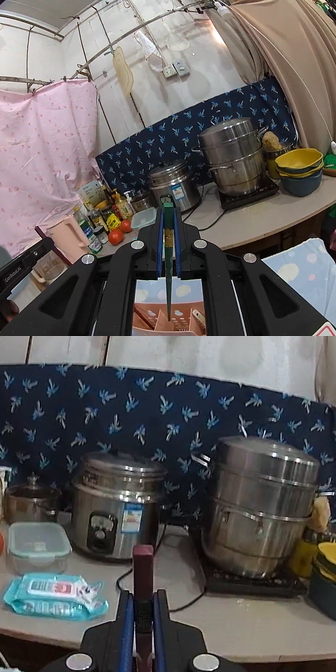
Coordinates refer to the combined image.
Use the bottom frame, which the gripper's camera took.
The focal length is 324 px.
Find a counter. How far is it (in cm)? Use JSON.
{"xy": [247, 621], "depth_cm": 65.7}
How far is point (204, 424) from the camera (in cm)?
98.6
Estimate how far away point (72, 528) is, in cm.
83.6
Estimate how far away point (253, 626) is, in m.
0.64
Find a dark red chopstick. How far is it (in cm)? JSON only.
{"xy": [142, 574], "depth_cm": 11.5}
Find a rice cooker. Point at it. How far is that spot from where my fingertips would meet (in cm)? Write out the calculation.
Where the fingertips would meet: at (142, 598), depth ≈ 13.1 cm
Rice cooker: at (119, 516), depth ≈ 77.3 cm
Ahead = object depth - fingertip depth = 77.3 - 13.1 = 64.2 cm
Right of the fingertips ≈ -5.6 cm
Down from the fingertips ≈ -3.1 cm
Straight-line distance = √(ahead² + right² + down²) = √(64.2² + (-5.6)² + (-3.1)²) = 64.5 cm
